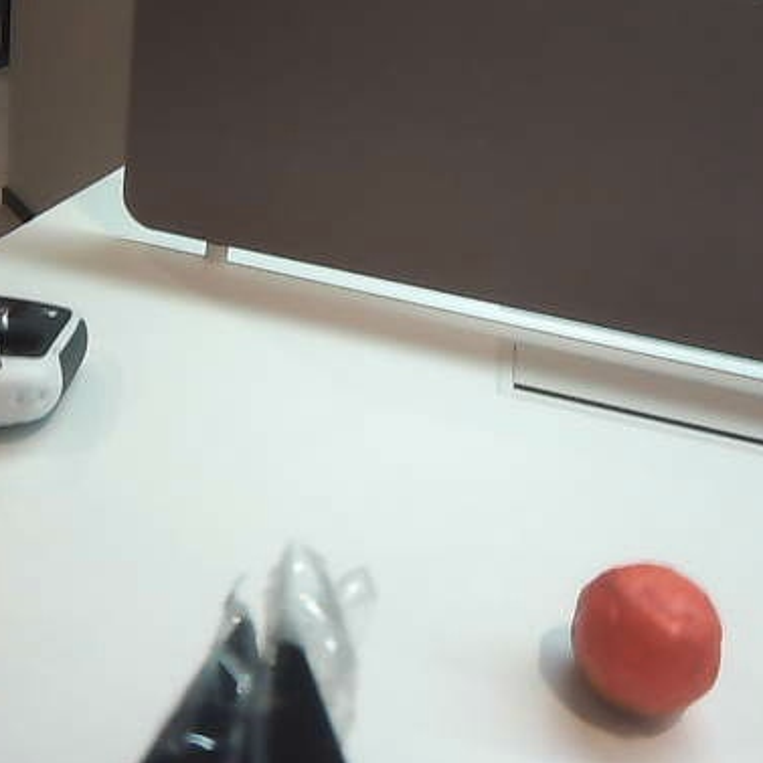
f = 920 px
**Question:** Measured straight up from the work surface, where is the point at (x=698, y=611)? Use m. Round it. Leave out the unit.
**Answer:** 0.07

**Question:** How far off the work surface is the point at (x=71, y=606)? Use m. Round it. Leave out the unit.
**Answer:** 0.00

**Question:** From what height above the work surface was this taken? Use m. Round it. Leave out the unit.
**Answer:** 0.36

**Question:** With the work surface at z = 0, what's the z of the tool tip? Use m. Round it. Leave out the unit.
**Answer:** 0.29

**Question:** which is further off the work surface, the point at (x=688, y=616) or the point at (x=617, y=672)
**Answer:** point at (x=688, y=616)

